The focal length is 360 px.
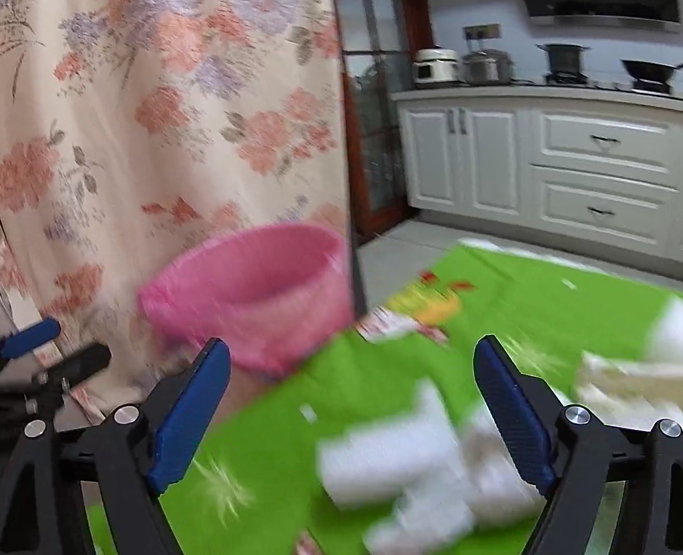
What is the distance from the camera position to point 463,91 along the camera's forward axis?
148.4 centimetres

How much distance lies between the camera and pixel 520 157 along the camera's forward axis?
1450 millimetres

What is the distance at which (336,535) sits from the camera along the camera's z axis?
0.619 ft

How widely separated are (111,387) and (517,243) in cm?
181.2

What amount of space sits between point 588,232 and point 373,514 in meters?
1.640

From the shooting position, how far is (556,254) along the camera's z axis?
1.517 meters

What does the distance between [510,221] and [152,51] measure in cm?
171.3

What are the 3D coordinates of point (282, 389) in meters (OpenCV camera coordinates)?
(-0.055, 0.104, 0.317)

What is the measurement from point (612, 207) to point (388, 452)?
1.595 meters

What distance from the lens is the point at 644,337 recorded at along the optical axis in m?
0.253

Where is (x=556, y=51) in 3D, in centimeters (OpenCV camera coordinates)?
(103.6, -106.5, 121.4)

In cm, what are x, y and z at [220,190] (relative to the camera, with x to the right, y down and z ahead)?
(-18.6, -13.0, 51.0)

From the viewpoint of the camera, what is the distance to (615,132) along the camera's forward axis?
1.051 meters

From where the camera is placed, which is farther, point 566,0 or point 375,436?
point 566,0

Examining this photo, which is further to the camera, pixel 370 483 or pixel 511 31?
pixel 511 31

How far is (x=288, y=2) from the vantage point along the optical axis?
50.6 cm

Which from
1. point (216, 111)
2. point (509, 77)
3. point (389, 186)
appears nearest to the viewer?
point (216, 111)

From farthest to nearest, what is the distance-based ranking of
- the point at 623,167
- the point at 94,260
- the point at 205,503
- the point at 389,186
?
the point at 389,186
the point at 623,167
the point at 94,260
the point at 205,503

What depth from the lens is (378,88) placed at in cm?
195.6

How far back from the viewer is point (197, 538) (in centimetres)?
19.1

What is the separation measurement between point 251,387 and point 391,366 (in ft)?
0.452

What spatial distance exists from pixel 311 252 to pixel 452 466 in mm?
355

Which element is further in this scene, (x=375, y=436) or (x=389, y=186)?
(x=389, y=186)
